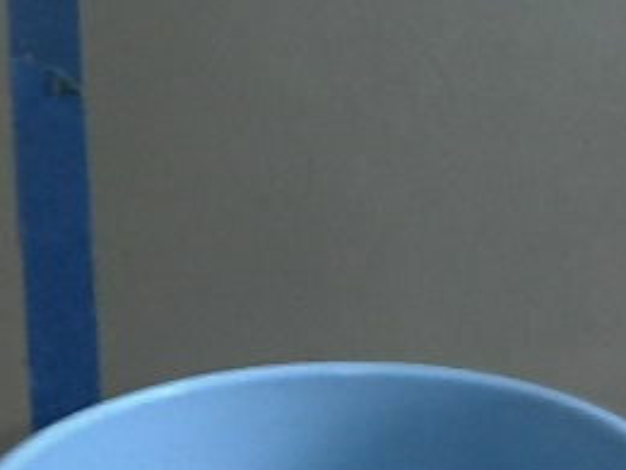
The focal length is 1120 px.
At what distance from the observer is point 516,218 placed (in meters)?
0.18

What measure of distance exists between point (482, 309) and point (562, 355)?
0.60 inches

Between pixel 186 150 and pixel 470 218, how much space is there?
0.05 metres

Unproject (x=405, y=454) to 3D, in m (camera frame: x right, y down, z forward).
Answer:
(0.012, 0.030, 0.157)

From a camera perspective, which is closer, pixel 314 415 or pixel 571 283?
pixel 314 415

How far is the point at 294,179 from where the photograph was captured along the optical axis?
0.549 feet

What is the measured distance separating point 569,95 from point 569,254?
2.5 cm

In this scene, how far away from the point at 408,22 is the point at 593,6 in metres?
0.03

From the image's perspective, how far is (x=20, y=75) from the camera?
15.5 centimetres

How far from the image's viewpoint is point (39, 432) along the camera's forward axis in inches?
6.30

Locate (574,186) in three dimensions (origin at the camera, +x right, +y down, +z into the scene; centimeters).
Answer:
(4.1, -0.8, 18.0)

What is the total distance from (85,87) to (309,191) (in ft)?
0.12

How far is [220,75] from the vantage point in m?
0.16

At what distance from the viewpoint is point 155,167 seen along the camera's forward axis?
16.1 cm

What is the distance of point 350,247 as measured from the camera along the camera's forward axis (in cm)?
17.1

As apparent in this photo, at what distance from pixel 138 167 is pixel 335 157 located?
0.098ft

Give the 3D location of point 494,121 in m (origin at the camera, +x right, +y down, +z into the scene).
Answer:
(0.028, -0.018, 0.175)

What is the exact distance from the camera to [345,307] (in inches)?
6.74

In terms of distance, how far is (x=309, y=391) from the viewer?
15.7cm
